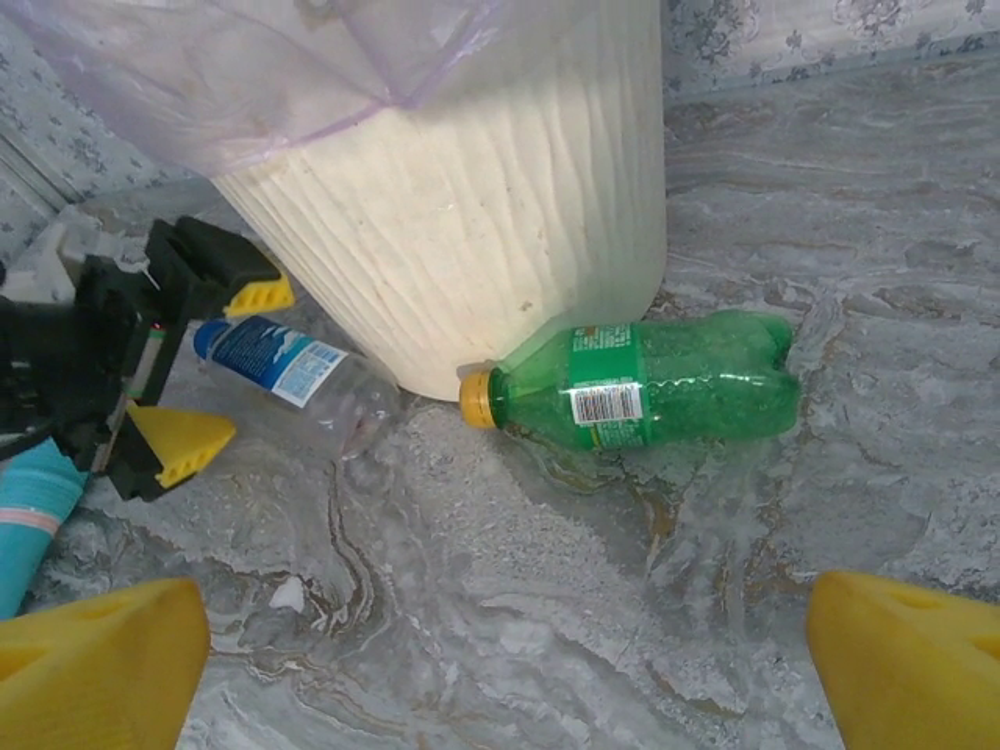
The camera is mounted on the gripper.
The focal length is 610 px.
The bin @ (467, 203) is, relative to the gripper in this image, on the left.
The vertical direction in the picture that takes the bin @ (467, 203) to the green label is down.
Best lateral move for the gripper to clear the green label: left.
